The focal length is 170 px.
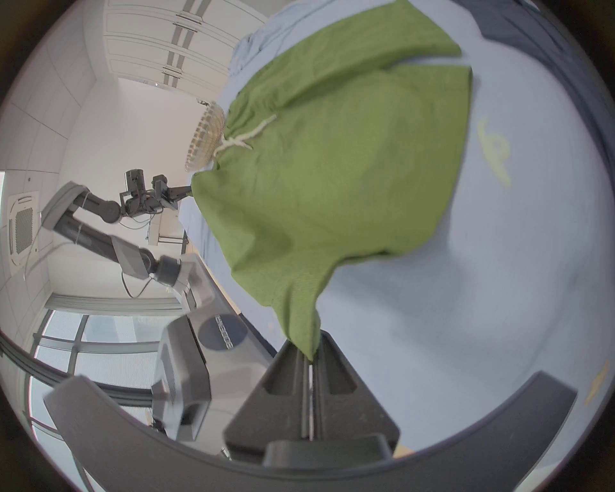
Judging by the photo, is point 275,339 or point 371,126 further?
point 275,339

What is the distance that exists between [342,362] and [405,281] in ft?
0.208

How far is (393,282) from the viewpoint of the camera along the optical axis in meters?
0.099

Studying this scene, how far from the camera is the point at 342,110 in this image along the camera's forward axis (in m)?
0.134

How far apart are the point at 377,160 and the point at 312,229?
7.6 cm

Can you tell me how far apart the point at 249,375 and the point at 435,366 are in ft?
0.662

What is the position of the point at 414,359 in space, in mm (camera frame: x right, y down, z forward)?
(68, 73, 82)

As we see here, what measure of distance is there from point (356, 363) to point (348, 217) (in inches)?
4.44

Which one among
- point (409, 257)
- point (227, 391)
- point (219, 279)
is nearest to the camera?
point (409, 257)

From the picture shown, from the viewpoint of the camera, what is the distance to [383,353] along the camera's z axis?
0.096m

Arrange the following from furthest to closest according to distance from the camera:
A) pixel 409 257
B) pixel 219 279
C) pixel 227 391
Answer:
pixel 219 279, pixel 227 391, pixel 409 257

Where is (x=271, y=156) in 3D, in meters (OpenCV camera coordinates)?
(-0.046, -0.115, 0.195)

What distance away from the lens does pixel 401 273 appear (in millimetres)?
96

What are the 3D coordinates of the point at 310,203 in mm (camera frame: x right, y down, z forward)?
(3, -39, 150)

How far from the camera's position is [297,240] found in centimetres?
14.9

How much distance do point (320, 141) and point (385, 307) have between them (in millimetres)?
157

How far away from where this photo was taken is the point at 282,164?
180mm

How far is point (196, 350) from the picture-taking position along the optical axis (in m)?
0.183

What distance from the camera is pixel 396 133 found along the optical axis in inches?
3.86

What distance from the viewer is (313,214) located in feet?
0.483

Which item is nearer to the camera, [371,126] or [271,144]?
[371,126]

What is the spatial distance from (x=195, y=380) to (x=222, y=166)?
15.10 inches
